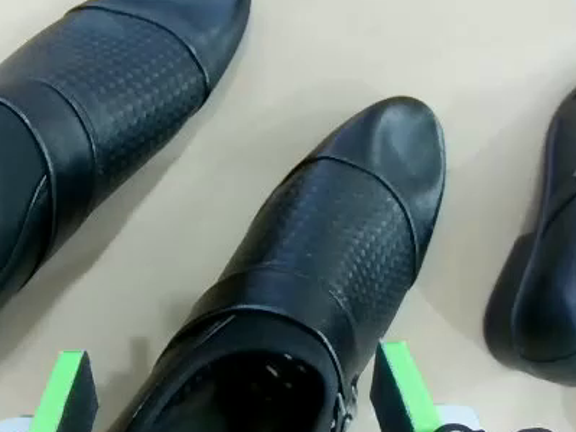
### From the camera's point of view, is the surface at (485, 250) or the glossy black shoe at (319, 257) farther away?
surface at (485, 250)

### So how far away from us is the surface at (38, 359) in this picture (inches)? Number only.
9.1

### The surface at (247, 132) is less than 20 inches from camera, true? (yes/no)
Yes

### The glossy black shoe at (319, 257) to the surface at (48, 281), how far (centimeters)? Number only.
13.4

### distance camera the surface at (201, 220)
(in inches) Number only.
10.3

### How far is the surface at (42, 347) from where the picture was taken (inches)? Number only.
9.1

